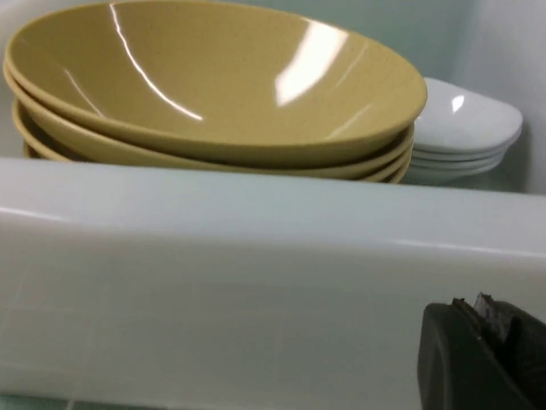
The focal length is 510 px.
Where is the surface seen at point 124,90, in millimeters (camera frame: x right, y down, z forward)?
(-99, -76, 344)

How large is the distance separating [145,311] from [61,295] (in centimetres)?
2.7

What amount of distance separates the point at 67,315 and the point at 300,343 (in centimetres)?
8.0

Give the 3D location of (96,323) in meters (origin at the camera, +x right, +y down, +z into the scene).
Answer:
(-0.061, 0.041, 0.179)

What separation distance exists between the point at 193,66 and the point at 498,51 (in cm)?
31.0

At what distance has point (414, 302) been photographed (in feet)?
0.49

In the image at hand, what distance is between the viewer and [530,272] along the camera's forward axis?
0.14 m

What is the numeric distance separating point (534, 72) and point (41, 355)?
1.369 ft

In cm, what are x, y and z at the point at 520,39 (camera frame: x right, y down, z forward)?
(22.0, -14.7, 45.9)

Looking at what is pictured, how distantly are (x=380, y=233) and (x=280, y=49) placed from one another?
0.878 ft

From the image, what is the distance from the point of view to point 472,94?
45.6cm

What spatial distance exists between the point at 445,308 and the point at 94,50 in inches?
11.36

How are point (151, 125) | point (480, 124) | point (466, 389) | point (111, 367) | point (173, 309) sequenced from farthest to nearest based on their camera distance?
point (480, 124) > point (151, 125) > point (111, 367) > point (173, 309) > point (466, 389)

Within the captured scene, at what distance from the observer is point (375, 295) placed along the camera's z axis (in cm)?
14.9

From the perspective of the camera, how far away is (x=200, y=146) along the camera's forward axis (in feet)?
0.67

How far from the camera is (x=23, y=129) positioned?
24.1 centimetres

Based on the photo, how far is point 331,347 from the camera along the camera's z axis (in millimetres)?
178

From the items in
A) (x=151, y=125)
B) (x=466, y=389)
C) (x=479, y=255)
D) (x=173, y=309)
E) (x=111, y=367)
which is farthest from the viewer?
(x=151, y=125)

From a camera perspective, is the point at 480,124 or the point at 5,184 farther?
the point at 480,124

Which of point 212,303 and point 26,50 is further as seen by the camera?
point 26,50

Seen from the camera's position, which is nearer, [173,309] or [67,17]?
[173,309]

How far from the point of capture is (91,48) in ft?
1.07

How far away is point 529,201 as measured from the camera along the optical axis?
153mm
